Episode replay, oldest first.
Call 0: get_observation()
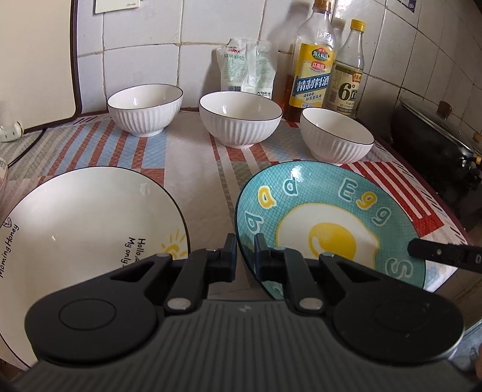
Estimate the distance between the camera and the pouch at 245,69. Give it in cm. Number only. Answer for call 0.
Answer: 38.0
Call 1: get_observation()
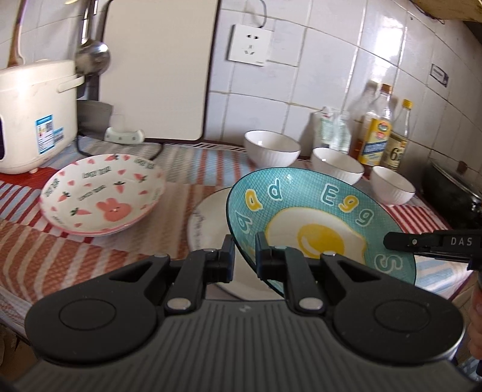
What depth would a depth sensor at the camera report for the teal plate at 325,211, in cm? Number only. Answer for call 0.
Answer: 23.5
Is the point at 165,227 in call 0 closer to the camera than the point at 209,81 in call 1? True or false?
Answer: True.
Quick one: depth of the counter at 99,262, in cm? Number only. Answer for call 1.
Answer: 20.6
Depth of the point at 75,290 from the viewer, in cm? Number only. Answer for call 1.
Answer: 5.5
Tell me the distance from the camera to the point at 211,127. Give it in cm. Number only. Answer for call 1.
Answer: 54.5
